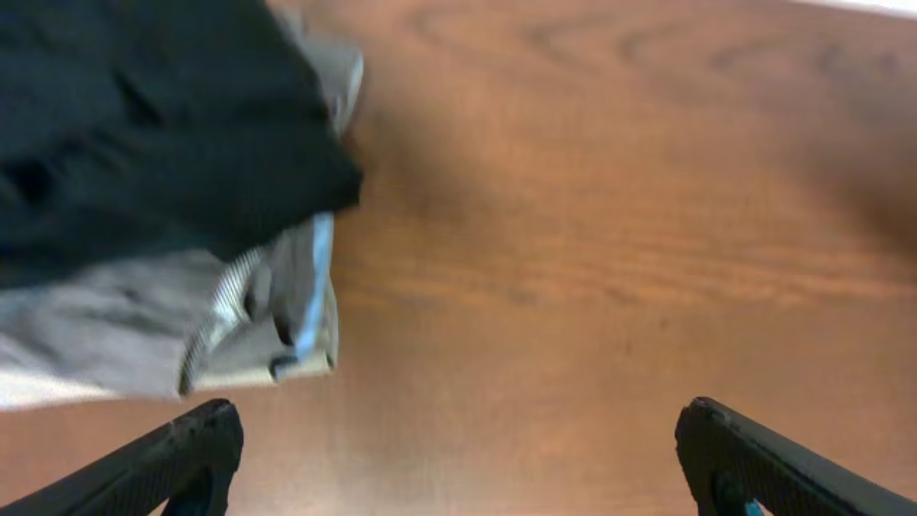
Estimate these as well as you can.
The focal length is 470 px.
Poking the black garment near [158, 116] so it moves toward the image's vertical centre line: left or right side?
left
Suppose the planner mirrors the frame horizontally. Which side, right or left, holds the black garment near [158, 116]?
right
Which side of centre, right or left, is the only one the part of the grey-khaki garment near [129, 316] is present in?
left
